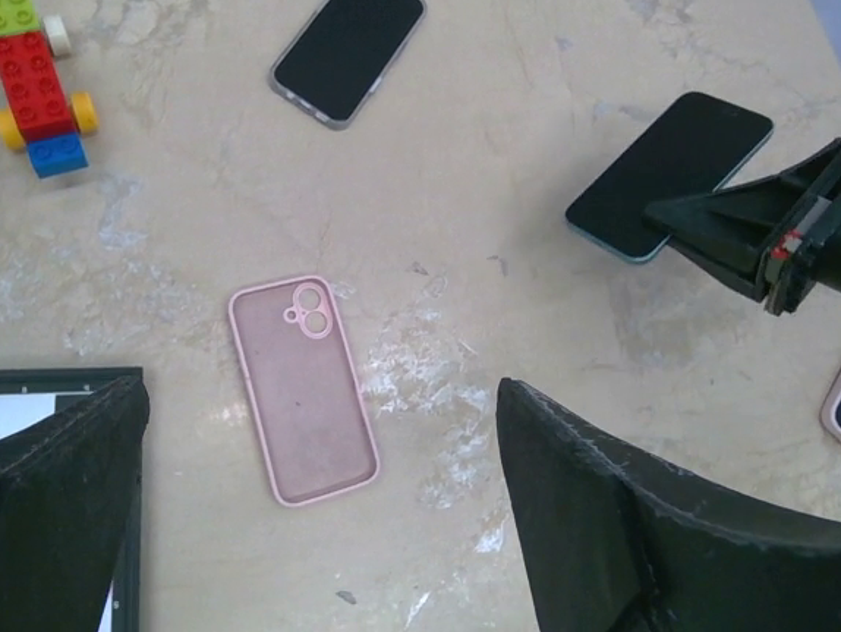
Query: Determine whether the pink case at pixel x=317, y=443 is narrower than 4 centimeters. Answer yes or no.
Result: no
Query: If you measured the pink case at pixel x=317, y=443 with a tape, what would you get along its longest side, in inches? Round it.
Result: Best guess, 6 inches.
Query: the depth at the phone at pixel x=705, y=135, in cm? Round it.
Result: Roughly 45 centimeters.
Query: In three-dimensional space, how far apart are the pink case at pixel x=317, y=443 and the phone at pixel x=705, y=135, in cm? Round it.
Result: My estimate is 35 centimeters.
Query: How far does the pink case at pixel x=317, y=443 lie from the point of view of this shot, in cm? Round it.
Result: Close to 43 centimeters.
